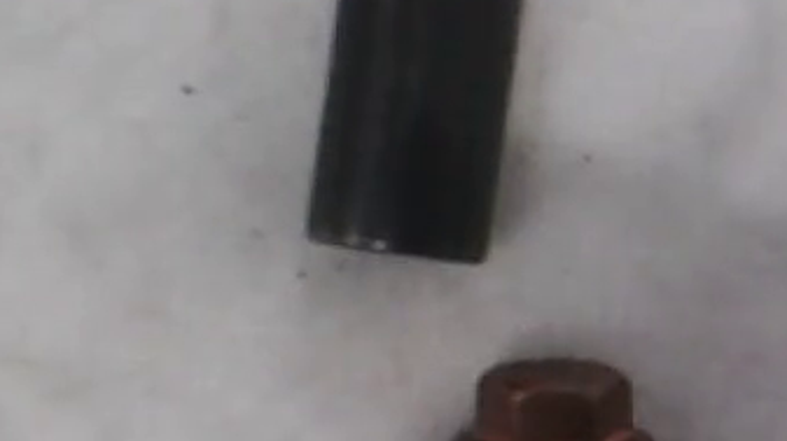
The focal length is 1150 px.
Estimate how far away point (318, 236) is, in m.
0.11
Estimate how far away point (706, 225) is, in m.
0.13
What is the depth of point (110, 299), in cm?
11.6
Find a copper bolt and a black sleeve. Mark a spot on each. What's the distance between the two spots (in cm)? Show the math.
Copper bolt: pixel (556, 421), depth ≈ 11.1 cm
Black sleeve: pixel (416, 66), depth ≈ 10.5 cm
Difference in the image plane ≈ 3.6 cm
Depth difference = 11.1 - 10.5 = 0.6 cm
Straight-line distance = √(difference in the image plane² + depth difference²) = √(3.6² + 0.6²) = 3.6 cm
